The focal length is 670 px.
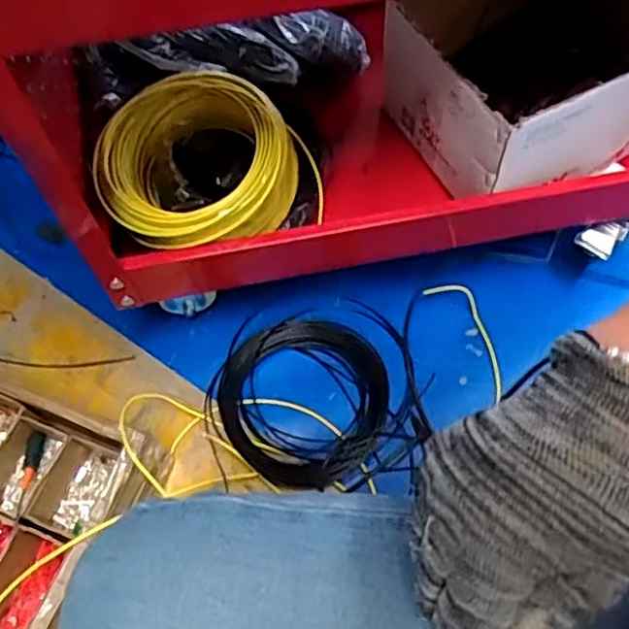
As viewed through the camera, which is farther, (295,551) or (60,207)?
(60,207)

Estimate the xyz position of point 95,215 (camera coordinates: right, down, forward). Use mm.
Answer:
(-225, -102, 684)

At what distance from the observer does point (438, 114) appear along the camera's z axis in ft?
2.343

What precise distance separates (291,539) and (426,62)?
534mm

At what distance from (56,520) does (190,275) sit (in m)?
0.294

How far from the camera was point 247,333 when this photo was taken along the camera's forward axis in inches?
33.65

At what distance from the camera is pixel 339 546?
1.049 feet

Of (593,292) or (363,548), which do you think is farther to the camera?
(593,292)

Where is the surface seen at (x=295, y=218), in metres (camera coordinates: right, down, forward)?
(-0.021, -0.108, 0.753)

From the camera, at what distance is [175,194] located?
715 mm

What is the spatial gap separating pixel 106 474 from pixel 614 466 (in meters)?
0.609

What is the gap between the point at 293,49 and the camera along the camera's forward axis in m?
0.745

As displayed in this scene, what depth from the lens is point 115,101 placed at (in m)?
0.710

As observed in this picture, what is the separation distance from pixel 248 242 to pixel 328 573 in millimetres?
428

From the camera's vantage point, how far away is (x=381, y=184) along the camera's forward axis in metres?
0.832

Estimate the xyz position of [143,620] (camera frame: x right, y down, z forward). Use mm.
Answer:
(-74, 133, 290)

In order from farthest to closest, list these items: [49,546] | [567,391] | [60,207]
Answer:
[60,207] > [49,546] > [567,391]

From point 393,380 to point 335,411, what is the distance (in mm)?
81

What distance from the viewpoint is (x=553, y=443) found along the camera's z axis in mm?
243

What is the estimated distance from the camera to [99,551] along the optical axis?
0.323 meters

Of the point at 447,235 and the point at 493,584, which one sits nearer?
the point at 493,584

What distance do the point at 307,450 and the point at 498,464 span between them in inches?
20.79

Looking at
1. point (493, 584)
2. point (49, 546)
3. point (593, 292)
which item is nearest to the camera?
point (493, 584)
